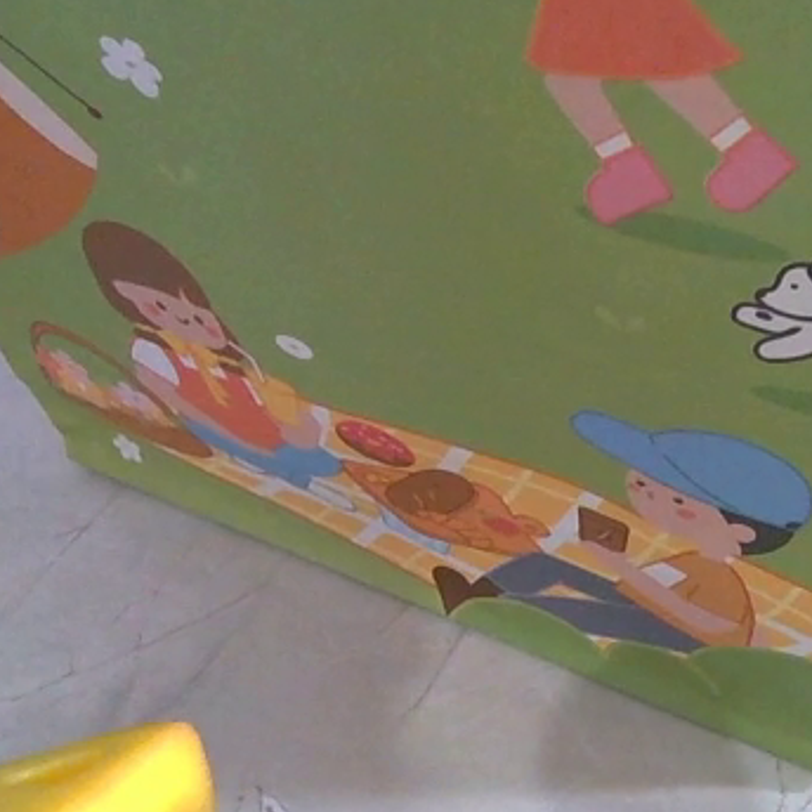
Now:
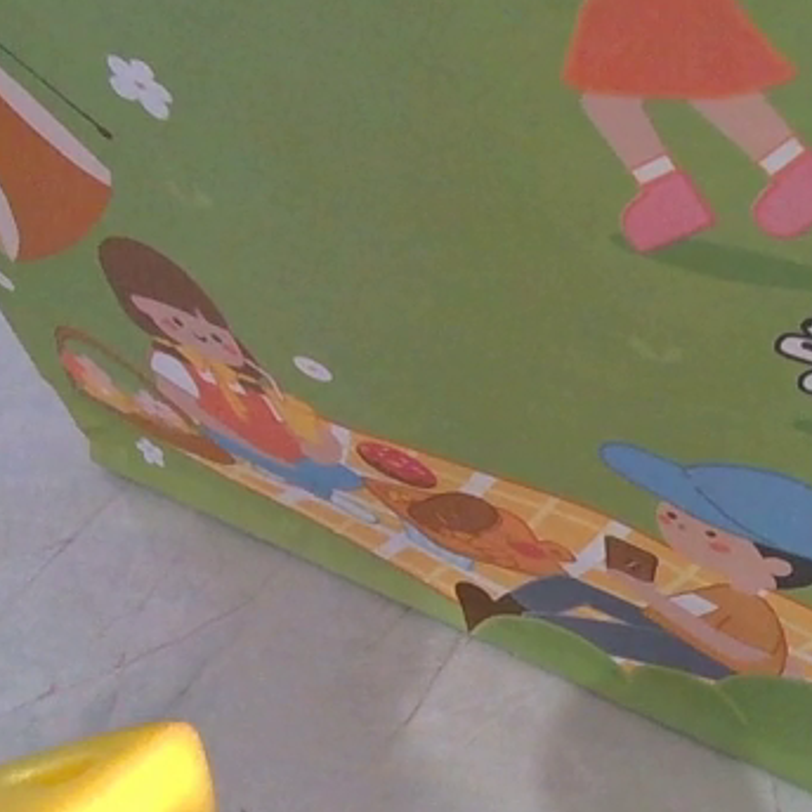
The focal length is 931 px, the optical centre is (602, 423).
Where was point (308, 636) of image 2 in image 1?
[320, 619]
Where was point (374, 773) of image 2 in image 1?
[385, 752]
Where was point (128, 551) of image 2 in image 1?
[143, 537]
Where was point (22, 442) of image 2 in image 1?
[38, 431]
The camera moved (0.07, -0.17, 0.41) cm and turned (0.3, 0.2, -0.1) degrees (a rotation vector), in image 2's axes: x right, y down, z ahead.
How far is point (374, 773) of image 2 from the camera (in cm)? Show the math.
Same point in image 1: (385, 752)
Lens distortion: small
Without the rotation = (385, 752) rotated by (-0.3, -0.2, 0.1) degrees = (381, 757)
Shift in y = 757 - 773 = -16 px
Pixels from centre = 757 - 423 = 334 px
Depth = (focal length · move down - pixels from centre · move ahead) / shift = (931 · (-0.17) - 334 · 0.41) / (-16) = (-158.27 - 136.94) / (-16) = -295.21 / (-16) = 18.5 cm
